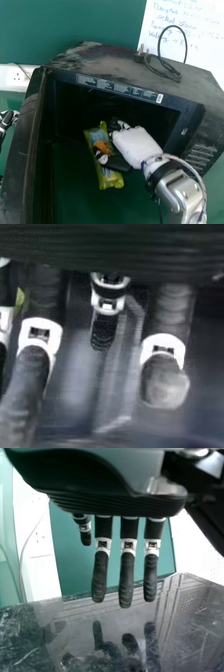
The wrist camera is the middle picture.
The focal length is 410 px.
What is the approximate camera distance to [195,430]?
0.460 m

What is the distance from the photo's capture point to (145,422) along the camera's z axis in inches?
19.30

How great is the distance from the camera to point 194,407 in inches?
18.30

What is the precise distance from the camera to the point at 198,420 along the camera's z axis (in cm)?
46.0
